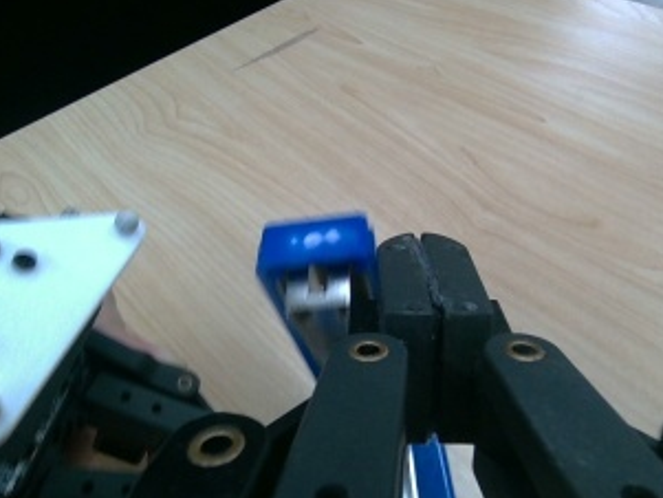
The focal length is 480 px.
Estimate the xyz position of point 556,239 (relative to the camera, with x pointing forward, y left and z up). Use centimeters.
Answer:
(24.9, -12.2, 0.5)

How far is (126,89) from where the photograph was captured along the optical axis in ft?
1.36

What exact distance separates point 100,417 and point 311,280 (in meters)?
0.10

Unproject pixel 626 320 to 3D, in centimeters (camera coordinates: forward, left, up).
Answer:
(21.4, -14.0, -3.4)

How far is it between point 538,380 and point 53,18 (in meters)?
0.68

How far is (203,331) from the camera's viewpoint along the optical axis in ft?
0.83

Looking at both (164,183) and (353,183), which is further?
(164,183)

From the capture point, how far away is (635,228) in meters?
0.24

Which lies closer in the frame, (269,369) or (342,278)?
(342,278)

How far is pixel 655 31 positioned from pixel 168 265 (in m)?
0.40

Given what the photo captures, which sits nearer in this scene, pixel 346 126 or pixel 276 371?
pixel 276 371

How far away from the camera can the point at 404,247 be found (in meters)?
0.10

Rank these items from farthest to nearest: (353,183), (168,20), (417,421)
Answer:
(168,20) → (353,183) → (417,421)

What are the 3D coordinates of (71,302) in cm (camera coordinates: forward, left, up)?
(10.8, 5.5, -1.2)

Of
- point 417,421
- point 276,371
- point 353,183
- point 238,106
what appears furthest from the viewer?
point 238,106

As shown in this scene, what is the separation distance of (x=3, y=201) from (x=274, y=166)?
0.19 metres

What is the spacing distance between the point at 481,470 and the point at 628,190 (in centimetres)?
24.9

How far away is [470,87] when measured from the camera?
1.134ft

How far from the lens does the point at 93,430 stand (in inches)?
6.86

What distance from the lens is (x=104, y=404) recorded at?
15.2cm

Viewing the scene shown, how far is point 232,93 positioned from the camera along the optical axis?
1.268 feet

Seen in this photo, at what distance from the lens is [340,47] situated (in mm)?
408

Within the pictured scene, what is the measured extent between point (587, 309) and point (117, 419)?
0.20 m
